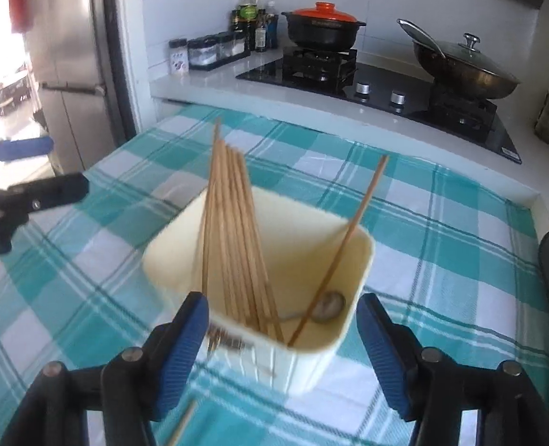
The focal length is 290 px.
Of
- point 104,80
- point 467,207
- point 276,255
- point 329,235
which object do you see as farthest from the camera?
point 104,80

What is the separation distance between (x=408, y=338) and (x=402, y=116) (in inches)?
24.20

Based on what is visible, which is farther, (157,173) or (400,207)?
(157,173)

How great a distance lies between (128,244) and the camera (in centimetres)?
37.8

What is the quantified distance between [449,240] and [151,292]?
1.392 ft

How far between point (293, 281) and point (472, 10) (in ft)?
3.436

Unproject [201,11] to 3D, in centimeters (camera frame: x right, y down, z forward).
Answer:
(-24.5, -70.0, 76.5)

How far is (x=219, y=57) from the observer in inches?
32.03

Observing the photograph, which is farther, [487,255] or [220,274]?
[487,255]

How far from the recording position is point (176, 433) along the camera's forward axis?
212 mm

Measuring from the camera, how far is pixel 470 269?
35.1 cm

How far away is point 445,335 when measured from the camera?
0.284 metres

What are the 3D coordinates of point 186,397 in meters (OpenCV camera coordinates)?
(-0.087, 0.170, 0.241)

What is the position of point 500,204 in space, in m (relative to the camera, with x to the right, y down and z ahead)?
(0.445, -0.034, 0.453)

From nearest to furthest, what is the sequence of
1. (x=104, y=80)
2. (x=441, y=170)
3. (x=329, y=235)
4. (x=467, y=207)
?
(x=329, y=235)
(x=467, y=207)
(x=441, y=170)
(x=104, y=80)

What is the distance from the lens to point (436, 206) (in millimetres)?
447

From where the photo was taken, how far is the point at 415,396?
63 mm

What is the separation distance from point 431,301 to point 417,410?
0.307 metres

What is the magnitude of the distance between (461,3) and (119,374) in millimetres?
1159

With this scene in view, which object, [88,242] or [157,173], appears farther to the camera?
[157,173]

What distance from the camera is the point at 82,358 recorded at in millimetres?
254

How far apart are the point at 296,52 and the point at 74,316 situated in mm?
839

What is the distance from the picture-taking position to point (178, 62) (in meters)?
0.719
